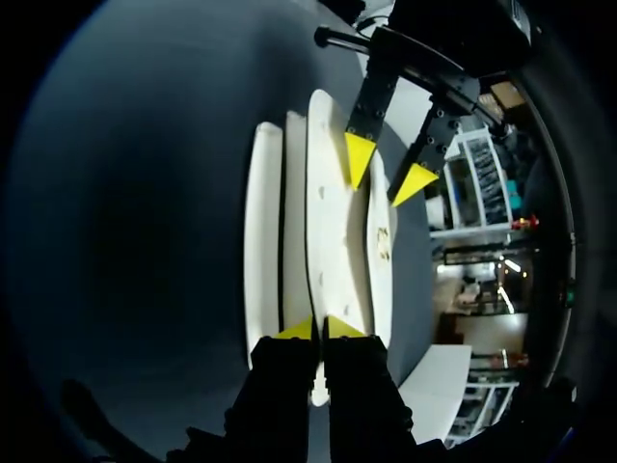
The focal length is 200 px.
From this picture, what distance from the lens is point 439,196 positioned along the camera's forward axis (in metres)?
2.11

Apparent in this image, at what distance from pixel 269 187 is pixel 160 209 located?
8.3 centimetres

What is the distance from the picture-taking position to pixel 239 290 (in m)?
0.13

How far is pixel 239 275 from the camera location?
13.3 centimetres

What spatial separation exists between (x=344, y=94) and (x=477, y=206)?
246.9cm

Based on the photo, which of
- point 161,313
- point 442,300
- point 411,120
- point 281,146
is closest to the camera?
point 161,313

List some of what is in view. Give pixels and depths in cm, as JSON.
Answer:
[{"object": "bag", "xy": [328, 221], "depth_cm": 11.7}]

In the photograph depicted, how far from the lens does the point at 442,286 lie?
3.37 m

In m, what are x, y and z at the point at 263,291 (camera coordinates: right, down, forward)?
(-0.039, 0.037, 0.139)

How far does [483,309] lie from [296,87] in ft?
13.73

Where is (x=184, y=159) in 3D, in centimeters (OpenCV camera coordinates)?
(-9.0, -5.4, 10.8)

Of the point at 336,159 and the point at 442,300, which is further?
the point at 442,300

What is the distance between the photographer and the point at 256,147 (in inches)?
5.81

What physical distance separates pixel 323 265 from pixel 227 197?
83mm

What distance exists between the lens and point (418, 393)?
11.61 inches

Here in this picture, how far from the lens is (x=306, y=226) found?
0.345 ft

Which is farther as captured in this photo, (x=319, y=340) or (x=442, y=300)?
(x=442, y=300)

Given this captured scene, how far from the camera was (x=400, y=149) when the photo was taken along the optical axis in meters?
0.44
